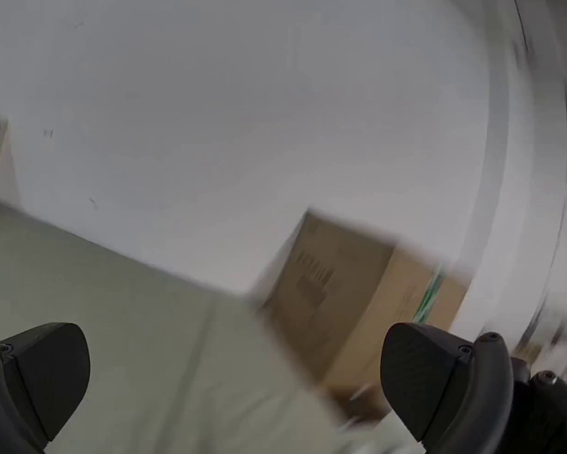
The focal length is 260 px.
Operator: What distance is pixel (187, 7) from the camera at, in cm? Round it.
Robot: Depth: 84 cm.
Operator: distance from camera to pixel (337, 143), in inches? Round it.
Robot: It's roughly 49 in from the lens.
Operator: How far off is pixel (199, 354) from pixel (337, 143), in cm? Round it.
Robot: Approximately 109 cm.
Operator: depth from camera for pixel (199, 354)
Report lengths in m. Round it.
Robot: 0.66 m or so.
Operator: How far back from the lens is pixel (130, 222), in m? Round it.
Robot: Depth: 0.97 m.
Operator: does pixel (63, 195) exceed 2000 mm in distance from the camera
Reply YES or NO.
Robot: NO
